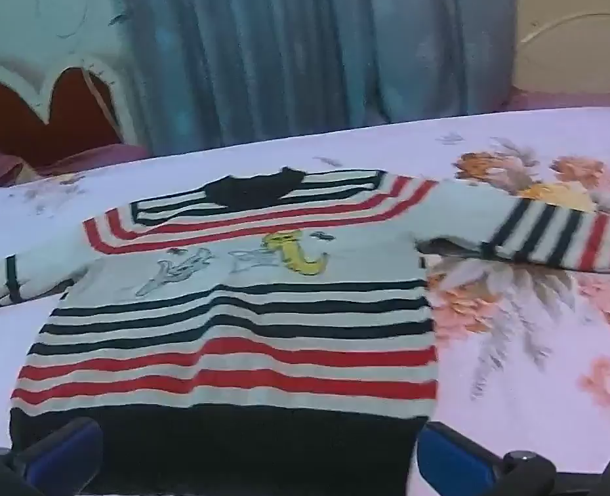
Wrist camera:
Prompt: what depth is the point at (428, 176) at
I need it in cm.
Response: Around 72.6 centimetres.

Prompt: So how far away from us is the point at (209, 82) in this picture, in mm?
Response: Around 1853 millimetres.

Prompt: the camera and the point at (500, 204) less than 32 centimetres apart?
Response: No.

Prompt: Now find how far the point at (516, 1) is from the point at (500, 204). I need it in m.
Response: Around 1.527 metres.

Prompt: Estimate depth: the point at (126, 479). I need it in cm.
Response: Around 32.9 centimetres.

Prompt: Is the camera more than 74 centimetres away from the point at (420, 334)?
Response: No.

